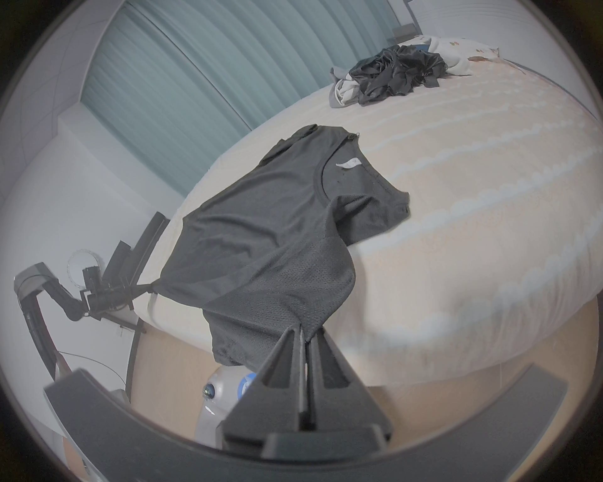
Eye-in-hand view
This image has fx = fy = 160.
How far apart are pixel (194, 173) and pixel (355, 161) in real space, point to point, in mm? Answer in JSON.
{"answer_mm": 2458}
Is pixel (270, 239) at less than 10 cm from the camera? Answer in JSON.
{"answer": false}
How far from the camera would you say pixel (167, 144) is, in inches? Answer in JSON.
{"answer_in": 58.9}
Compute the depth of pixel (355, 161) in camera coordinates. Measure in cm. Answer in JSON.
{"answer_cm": 20.6}
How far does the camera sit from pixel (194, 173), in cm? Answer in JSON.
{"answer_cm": 190.4}
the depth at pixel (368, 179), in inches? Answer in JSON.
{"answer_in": 7.0}
